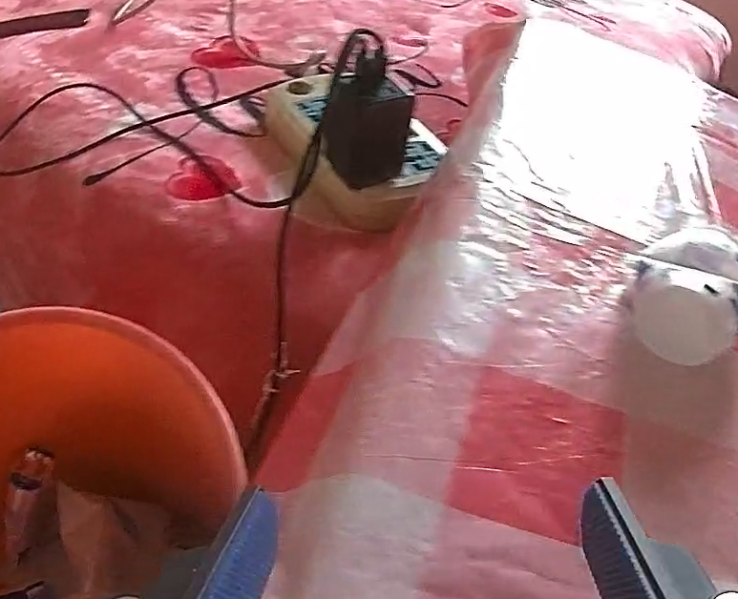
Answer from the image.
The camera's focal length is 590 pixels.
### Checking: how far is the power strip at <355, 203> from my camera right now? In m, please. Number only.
0.384

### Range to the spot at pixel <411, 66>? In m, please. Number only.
0.598

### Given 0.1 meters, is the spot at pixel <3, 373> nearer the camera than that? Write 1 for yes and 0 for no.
0

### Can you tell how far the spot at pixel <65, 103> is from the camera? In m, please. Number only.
0.459

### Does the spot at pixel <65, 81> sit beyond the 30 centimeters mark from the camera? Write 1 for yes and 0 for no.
1

